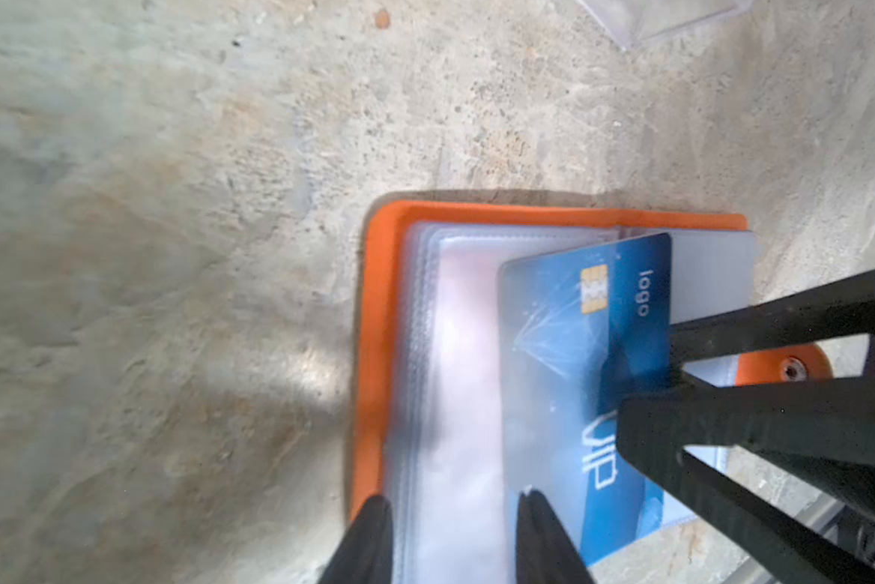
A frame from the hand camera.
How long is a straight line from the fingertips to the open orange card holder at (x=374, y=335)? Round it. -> roughly 4cm
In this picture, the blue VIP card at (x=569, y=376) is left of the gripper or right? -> Right.
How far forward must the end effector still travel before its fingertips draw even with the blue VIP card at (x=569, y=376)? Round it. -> Roughly 3cm.
